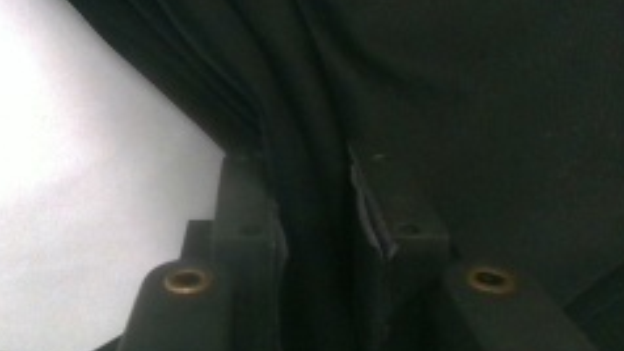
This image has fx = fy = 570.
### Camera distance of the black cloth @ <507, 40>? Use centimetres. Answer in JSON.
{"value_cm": 14.9}

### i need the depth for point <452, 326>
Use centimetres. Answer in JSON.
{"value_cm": 6.8}

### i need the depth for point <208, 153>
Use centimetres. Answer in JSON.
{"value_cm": 10.0}

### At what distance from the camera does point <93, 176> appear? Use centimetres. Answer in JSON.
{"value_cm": 10.3}

